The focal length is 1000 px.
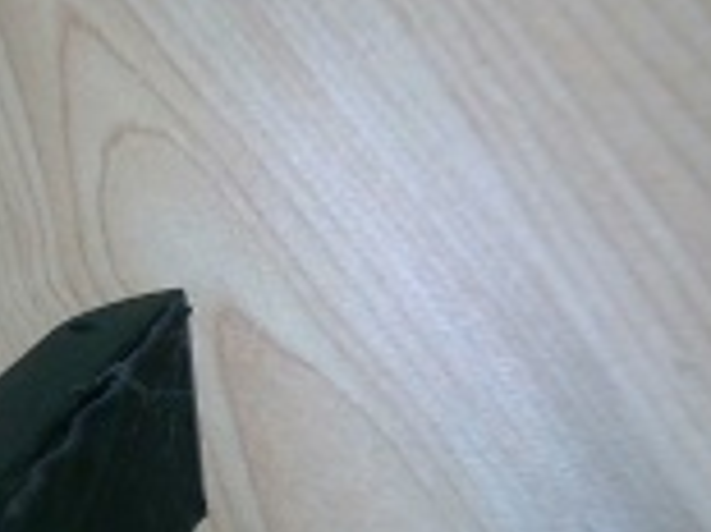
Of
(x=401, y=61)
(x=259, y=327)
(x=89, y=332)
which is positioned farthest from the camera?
(x=401, y=61)

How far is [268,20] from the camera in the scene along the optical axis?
19.9 cm

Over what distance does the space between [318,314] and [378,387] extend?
0.055ft

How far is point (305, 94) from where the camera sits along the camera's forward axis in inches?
7.51

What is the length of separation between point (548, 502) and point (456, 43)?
0.090 m

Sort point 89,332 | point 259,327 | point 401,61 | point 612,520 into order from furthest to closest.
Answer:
point 401,61 → point 259,327 → point 612,520 → point 89,332

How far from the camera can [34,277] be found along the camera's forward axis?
17.9 centimetres

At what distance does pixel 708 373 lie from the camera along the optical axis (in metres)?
0.159

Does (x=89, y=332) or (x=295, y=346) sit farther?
(x=295, y=346)

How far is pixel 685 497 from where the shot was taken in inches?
5.95

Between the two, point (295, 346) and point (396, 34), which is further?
point (396, 34)

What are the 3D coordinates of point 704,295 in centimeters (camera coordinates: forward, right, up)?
(16.5, 6.0, -0.5)

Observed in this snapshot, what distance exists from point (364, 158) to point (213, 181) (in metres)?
0.027

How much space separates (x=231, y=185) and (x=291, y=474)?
0.054 m

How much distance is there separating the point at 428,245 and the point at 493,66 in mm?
40

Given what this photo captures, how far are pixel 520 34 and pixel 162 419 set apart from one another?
12.7cm

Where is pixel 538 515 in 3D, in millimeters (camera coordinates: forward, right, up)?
(153, 29, -39)

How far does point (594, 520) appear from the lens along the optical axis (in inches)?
5.96

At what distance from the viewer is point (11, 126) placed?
19.3cm

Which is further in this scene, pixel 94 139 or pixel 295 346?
pixel 94 139

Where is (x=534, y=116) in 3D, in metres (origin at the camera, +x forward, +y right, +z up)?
(0.184, 0.034, 0.028)

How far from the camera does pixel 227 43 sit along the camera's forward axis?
19.8 cm

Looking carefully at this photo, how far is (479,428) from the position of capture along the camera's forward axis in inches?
6.28
